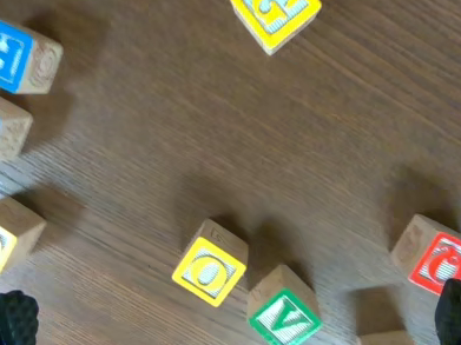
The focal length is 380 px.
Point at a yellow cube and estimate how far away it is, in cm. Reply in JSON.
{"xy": [209, 271], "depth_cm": 20.3}
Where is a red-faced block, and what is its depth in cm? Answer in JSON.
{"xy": [432, 256], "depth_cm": 18.9}
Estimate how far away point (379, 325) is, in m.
0.23
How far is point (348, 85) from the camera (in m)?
0.20
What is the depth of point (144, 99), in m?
0.22
